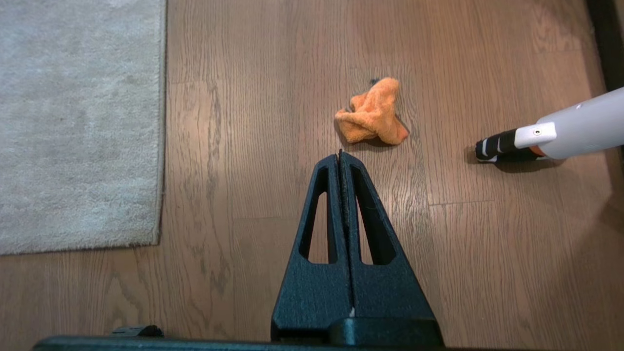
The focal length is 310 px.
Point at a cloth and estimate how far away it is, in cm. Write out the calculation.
Pixel: (373, 112)
Endpoints: (336, 122), (395, 110)
Size in the image = sqrt((395 - 336)^2 + (122 - 110)^2) = 60 px
True size ≈ 11.4 cm
Depth = focal length * true size / size in the image = 310 * 11.4 / 60 = 58.9 cm
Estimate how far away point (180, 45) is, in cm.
67.8
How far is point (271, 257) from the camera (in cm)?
59.1
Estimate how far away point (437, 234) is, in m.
0.586
